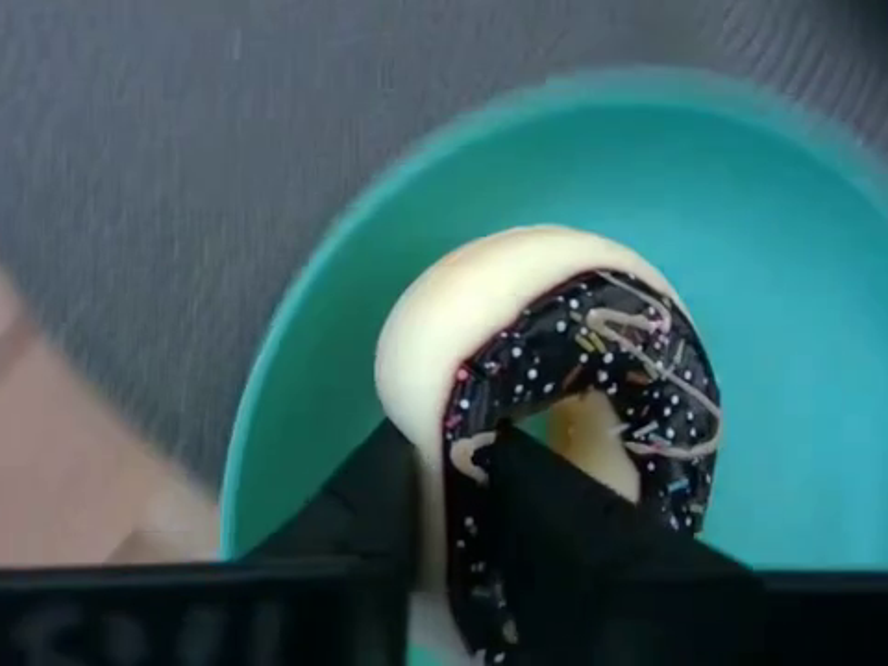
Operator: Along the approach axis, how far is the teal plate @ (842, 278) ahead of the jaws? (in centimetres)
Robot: 5.6
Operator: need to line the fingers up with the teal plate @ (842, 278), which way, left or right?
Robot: right
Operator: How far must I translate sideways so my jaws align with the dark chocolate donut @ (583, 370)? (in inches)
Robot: right by 0.8
